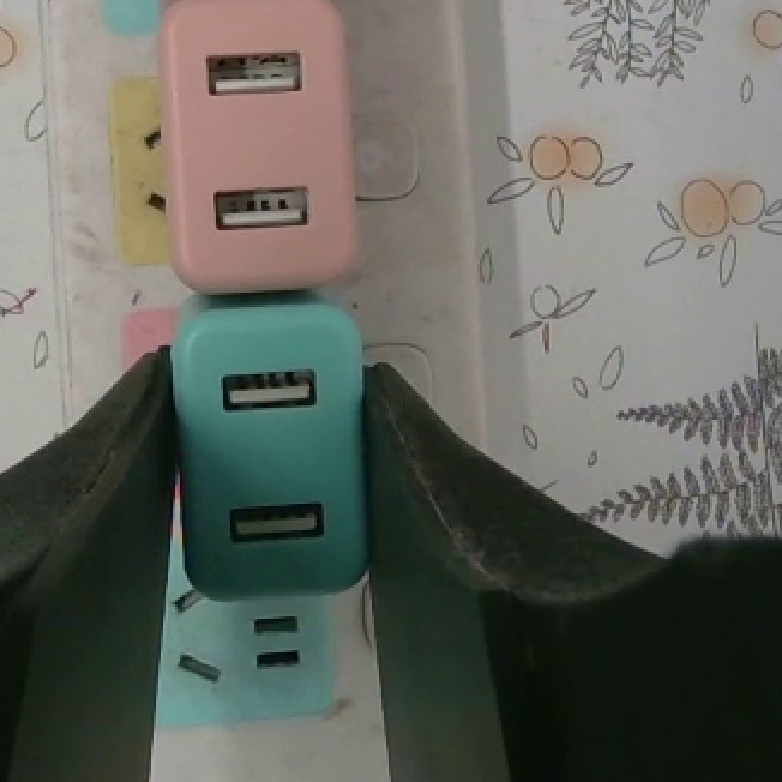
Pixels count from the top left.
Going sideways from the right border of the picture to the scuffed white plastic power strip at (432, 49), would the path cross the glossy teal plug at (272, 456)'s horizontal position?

no

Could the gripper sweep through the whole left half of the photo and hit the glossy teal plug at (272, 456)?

yes

